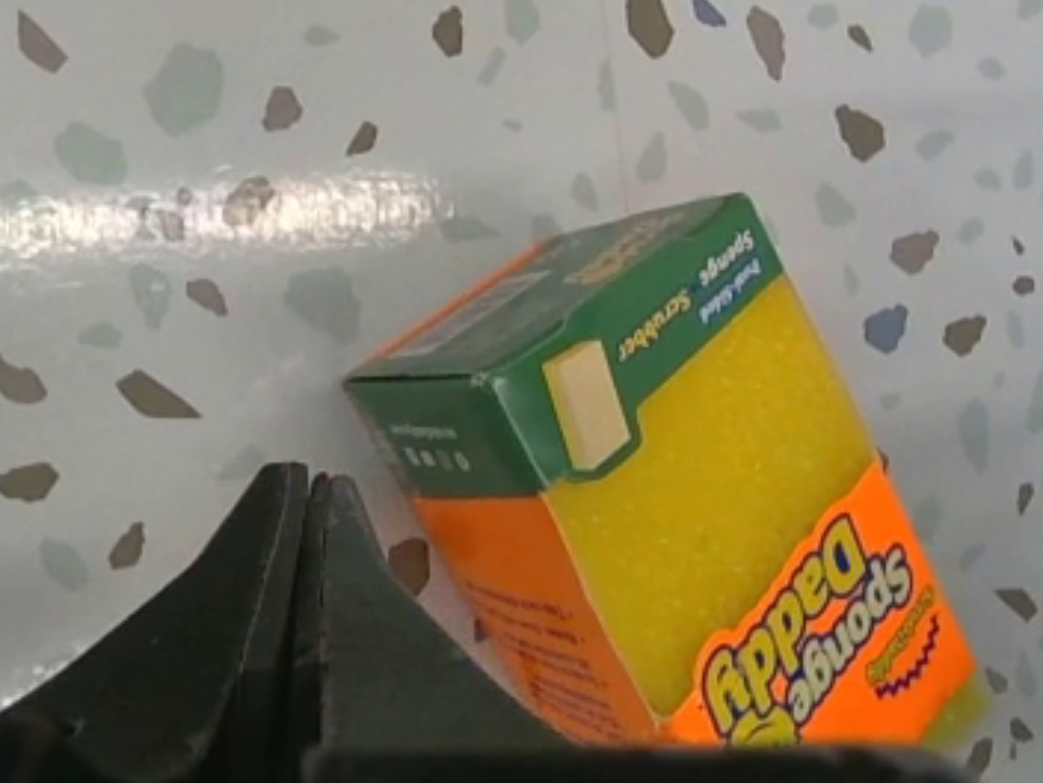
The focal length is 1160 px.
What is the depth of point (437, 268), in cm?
27.1
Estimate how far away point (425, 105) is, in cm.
27.4
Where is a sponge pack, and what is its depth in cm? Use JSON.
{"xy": [626, 440], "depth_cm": 20.6}
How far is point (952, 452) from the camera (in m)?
0.335
